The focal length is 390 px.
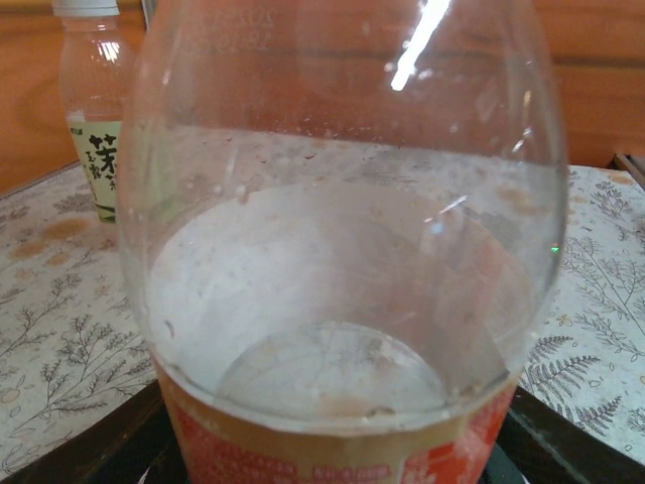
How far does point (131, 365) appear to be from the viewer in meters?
0.245

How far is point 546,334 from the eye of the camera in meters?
0.271

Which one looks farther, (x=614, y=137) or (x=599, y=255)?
(x=614, y=137)

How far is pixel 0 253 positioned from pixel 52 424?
0.710 ft

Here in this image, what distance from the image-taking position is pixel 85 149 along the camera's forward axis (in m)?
0.300

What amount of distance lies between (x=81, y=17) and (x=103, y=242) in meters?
0.187

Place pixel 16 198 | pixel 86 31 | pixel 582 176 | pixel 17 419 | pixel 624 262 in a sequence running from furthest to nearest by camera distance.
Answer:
pixel 582 176 → pixel 16 198 → pixel 624 262 → pixel 86 31 → pixel 17 419

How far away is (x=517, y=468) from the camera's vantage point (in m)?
0.064

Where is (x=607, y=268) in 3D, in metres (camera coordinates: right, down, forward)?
(0.245, 0.024, 0.336)

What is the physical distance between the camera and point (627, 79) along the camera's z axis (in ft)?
1.692

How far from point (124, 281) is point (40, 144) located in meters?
0.348

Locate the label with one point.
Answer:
(333, 455)

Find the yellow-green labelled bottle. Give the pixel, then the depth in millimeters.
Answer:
[92, 112], 287 millimeters

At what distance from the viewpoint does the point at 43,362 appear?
24.6 cm

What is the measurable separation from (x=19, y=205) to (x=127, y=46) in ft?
0.830

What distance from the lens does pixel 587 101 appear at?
539 millimetres

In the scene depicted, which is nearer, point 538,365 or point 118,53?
point 538,365

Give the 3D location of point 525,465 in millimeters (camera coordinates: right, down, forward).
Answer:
(32, 35, 62)

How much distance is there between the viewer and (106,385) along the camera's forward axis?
23.2 cm
